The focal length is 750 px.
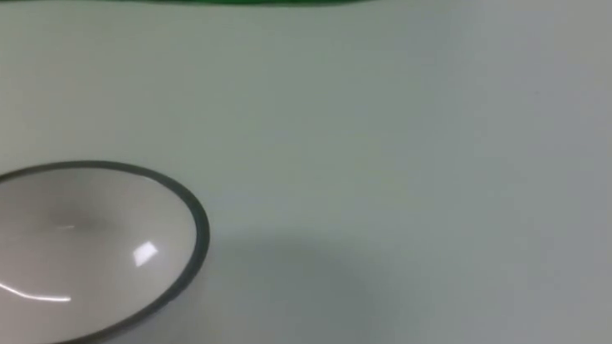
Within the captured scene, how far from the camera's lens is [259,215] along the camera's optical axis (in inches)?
14.86

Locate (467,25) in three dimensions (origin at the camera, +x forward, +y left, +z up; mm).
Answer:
(579, -123, 112)

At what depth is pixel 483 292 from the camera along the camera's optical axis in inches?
13.34

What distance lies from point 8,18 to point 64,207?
0.940ft

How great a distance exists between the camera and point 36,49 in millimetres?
511

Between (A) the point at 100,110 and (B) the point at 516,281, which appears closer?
(B) the point at 516,281

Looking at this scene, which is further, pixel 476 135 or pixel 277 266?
pixel 476 135

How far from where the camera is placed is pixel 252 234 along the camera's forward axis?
365mm

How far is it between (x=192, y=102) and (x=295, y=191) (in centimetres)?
10.8

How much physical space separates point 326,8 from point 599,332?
1.144 ft

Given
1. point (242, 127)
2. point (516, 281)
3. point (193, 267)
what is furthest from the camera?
point (242, 127)

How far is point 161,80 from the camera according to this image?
1.595 feet

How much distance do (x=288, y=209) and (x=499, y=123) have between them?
0.520ft

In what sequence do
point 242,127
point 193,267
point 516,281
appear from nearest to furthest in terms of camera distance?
point 193,267 → point 516,281 → point 242,127

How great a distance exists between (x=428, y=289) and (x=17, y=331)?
0.173m

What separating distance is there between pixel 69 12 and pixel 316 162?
0.251m

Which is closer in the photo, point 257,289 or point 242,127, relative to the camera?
point 257,289

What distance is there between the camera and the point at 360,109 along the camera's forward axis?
46.9cm

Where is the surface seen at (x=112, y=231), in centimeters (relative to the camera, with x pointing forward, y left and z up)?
(31.2, 8.0, -2.5)

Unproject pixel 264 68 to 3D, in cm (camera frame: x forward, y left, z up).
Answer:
(50.5, 2.7, 6.9)

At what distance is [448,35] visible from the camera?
56.1 cm

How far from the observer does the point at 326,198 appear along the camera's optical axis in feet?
1.289

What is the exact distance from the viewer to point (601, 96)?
49.6 centimetres
